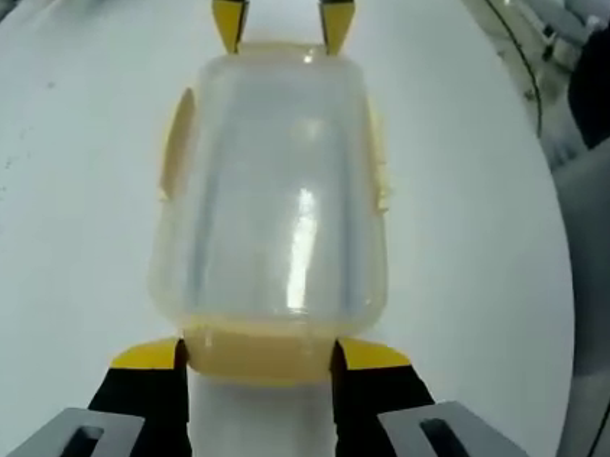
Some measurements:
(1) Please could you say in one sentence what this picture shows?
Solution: It shows a gripper's black and yellow fingers at the near end of a translucent plastic container with pale yellow flaps on a white tabletop.
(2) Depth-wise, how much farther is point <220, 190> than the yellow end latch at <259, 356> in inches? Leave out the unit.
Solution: 3.9
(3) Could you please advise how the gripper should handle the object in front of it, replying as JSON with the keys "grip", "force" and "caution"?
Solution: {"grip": "hold it evenly from opposite sides", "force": "gentle but firm", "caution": "avoid squeezing hard enough to bend the plastic or strain the thin flaps"}
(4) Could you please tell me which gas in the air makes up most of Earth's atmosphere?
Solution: Nitrogen makes up most of Earth's atmosphere.
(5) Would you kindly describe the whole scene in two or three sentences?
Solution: A translucent plastic container with pale yellow flaps around its edges rests on a white surface with a curved edge. Black gripper fingers with yellow parts reach in from the bottom of the view, on either side of the container's near end, and two more yellow tips are visible at the top. The background on the right is cluttered and blurry.
